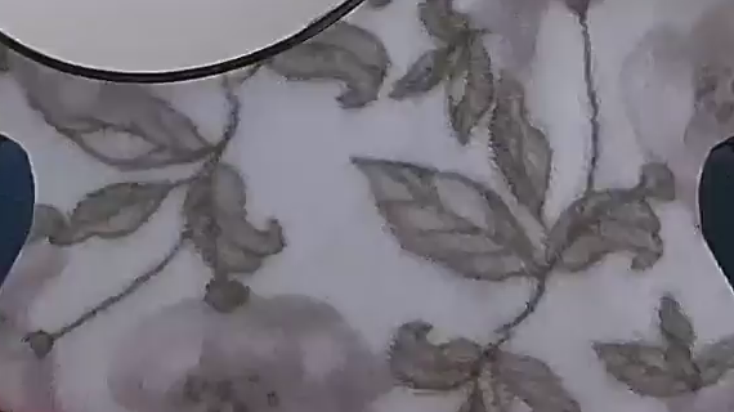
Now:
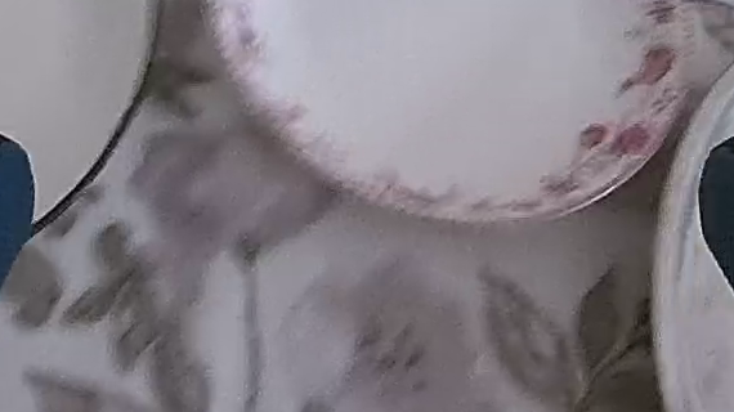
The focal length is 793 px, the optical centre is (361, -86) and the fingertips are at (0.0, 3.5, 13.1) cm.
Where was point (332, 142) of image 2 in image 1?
out of view
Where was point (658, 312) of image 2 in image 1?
out of view
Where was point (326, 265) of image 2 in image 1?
[657, 14]
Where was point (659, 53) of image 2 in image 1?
out of view
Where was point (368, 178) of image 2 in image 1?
out of view
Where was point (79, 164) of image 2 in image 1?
out of view
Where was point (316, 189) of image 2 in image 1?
out of view
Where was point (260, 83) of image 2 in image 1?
out of view
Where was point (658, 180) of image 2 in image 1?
out of view
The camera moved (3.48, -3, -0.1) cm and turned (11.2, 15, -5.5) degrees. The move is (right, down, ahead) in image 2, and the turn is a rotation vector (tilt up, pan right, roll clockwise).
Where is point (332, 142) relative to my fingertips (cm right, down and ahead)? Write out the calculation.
Match in image 1: out of view, so can't triangulate
Estimated depth ≈ 24.6 cm
Right of the camera ≈ -0.9 cm
Down from the camera ≈ 7.3 cm
From the fingertips = (right, down, depth) − fingertips = (-0.9, 7.3, 24.6) − (0.0, 3.5, 13.1) = (-0.9, 3.8, 11.5) cm
If I closed now, would that point be between the fingertips? no
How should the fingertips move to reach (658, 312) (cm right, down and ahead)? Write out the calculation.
Match in image 1: out of view, so can't triangulate
Estimated depth ≈ 20.3 cm
Right of the camera ≈ 8.9 cm
Down from the camera ≈ 11.9 cm
From the fingertips = (right, down, depth) − fingertips = (8.9, 11.9, 20.3) − (0.0, 3.5, 13.1) = (8.9, 8.4, 7.2) cm
If I closed now, would that point be between the fingertips? no
